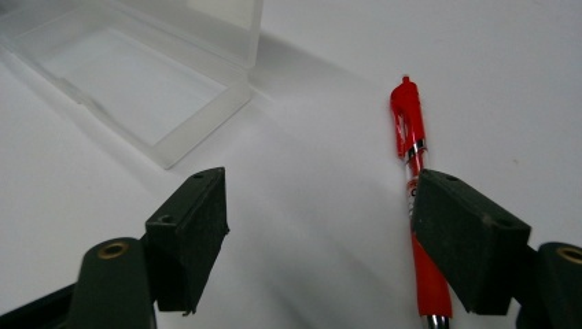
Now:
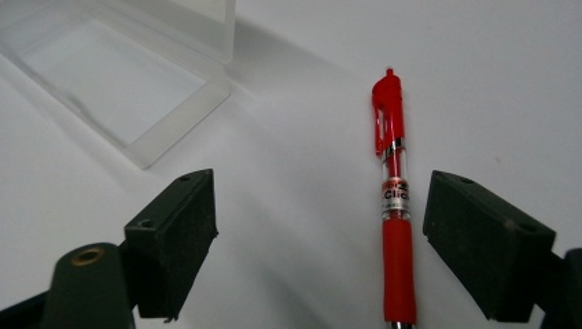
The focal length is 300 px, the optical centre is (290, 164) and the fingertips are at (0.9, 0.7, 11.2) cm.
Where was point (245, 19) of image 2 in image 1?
[263, 31]
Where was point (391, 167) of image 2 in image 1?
[414, 167]
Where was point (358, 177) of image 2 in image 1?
[381, 177]
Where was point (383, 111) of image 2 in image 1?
[403, 115]
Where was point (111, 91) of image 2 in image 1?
[133, 95]
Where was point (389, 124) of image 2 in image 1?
[409, 127]
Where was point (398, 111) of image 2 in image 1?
[418, 115]
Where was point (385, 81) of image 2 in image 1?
[402, 87]
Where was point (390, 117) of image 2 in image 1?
[410, 120]
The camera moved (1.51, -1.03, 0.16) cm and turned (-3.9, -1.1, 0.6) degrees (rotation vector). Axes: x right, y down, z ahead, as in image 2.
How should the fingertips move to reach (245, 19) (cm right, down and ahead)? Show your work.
Match in image 1: (263, 31)
Lens distortion: small, but the point shifts too little to triangulate reliably
Depth by eye ≈ 22.3 cm
Right of the camera = (x − centre x) × depth ÷ focal length = (245 − 290) × 22.3 ÷ 300 = -3.3 cm
Down from the camera = (y − centre y) × depth ÷ focal length = (19 − 164) × 22.3 ÷ 300 = -10.8 cm
From the fingertips = (right, down, depth) − fingertips = (-3.3, -10.8, 22.3) − (0.9, 0.7, 11.2) = (-4.2, -11.5, 11.1) cm
Between the fingers? no
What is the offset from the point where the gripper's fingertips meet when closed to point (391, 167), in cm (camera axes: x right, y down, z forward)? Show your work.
Match in image 1: (414, 167)
Lens distortion: small
With the camera's turn undone = (414, 167) rotated by (3.9, 1.1, -0.6) degrees = (421, 145)
Shift in x = 421 − 391 = 30 px
Pixels from centre = 421 − 290 = 131 px
Depth = (focal length × move right − pixels from centre × move ahead) ÷ shift = (300 × 1.51 − 131 × 0.16) ÷ 30 = (453 − 20.96) ÷ 30 = 432.04 ÷ 30 = 14.4 cm
Right of the camera = (x − centre x) × depth ÷ focal length = (391 − 290) × 14.4 ÷ 300 = 4.8 cm
Down from the camera = (y − centre y) × depth ÷ focal length = (167 − 164) × 14.4 ÷ 300 = 0.1 cm
From the fingertips = (right, down, depth) − fingertips = (4.8, 0.1, 14.4) − (0.9, 0.7, 11.2) = (3.9, -0.6, 3.2) cm
Between the fingers? no
